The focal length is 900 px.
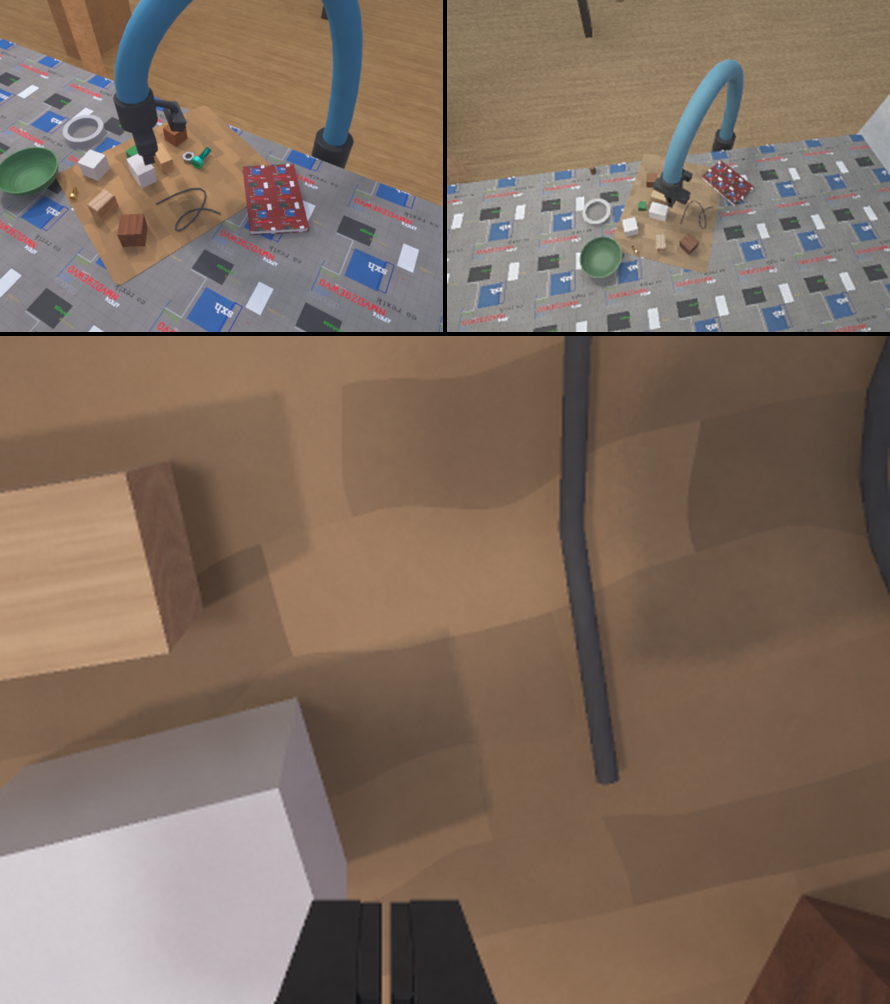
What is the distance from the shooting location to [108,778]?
6.22 inches

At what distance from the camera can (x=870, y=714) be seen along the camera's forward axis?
19.2cm

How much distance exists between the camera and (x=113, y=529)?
13.4 cm

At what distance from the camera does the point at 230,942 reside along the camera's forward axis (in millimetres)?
141

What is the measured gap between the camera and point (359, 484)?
16.9cm

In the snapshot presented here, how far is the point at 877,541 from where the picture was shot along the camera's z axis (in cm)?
17.8

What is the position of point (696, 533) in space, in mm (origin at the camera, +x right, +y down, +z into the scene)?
(48, -26, 178)

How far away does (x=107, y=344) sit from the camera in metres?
0.158

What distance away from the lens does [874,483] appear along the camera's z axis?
0.174 meters

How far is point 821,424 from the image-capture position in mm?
174
